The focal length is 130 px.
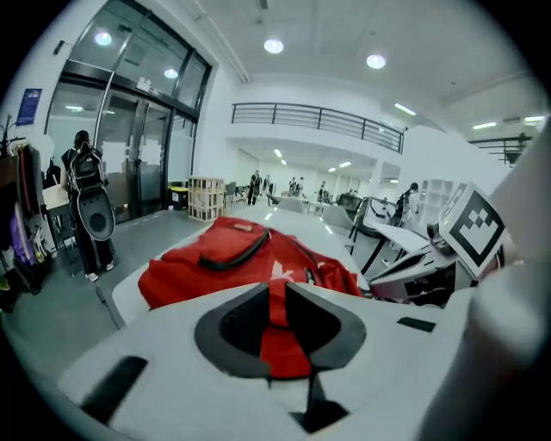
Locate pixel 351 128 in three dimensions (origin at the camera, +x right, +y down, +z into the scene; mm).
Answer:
(2389, -2834, 3197)

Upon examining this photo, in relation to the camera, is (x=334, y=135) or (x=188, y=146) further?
(x=334, y=135)

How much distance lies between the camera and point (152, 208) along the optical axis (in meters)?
2.285

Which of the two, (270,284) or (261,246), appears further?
(261,246)

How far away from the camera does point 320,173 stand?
476.8cm

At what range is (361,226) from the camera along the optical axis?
3.156 m

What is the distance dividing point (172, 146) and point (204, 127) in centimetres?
102.2

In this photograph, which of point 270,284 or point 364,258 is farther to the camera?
point 364,258

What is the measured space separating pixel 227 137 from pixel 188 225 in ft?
11.148

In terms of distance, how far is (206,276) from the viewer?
16.2 cm

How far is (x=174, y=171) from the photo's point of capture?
2696mm

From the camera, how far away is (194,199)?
2444 mm

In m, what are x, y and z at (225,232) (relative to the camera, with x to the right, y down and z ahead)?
(-0.099, 0.024, 0.253)

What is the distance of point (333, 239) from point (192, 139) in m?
4.179

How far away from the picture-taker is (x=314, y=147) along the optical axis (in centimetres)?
377.3

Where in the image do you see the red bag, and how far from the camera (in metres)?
(225, 259), 0.179 metres

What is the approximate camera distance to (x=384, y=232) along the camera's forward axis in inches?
34.48

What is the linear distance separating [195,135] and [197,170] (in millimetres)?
1019
